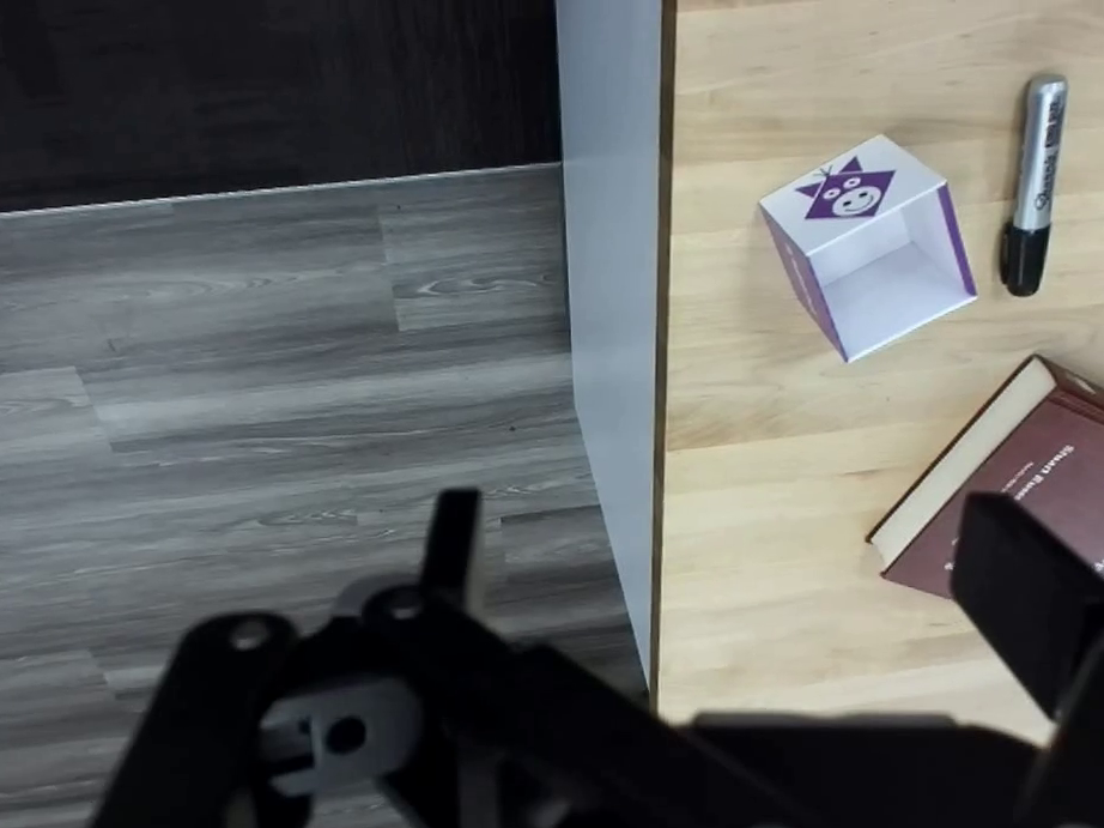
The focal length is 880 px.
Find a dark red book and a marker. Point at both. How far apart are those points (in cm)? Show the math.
Dark red book: pixel (1080, 467), depth ≈ 65.4 cm
Marker: pixel (1036, 185), depth ≈ 53.5 cm
Offset across the image ≈ 20.2 cm
Depth offset = 65.4 − 53.5 = 11.9 cm
Total distance = √(offset across the image² + depth offset²) = √(20.2² + 11.9²) = 23.4 cm
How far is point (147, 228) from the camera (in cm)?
139.2
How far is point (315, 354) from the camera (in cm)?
156.7
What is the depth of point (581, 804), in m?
0.08
